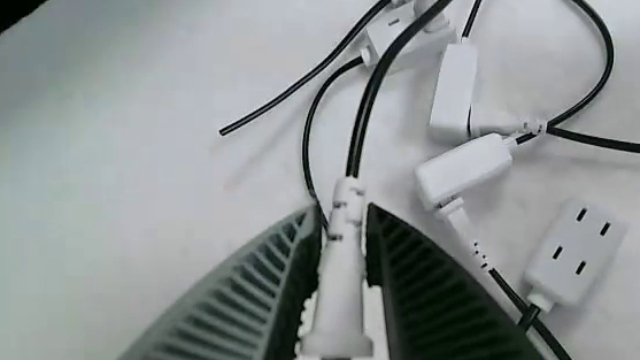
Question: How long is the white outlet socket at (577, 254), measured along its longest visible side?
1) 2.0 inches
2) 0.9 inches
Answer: 1) 2.0 inches

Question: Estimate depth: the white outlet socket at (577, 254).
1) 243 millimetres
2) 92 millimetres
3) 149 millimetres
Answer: 1) 243 millimetres

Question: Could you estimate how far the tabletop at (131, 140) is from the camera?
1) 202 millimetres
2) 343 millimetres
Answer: 2) 343 millimetres

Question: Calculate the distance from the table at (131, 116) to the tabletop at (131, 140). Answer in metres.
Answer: 0.017 metres

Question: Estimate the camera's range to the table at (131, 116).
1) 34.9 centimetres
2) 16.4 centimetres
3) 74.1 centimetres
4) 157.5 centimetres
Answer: 1) 34.9 centimetres

